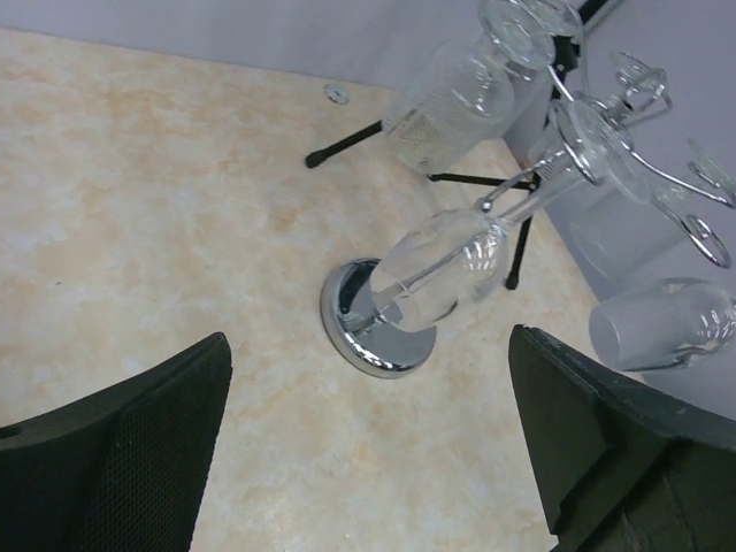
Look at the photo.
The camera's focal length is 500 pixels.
The depth of the spot at pixel column 650, row 488 is 7 cm.
The distance between the lens and the spot at pixel column 611, row 317 is 33 cm.
The camera is separated from the spot at pixel column 234, row 62 by 68 cm.
The depth of the spot at pixel column 119, row 306 is 44 cm.
The 3D distance between the spot at pixel column 650, row 488 and the spot at pixel column 119, row 306 comes to 45 cm.
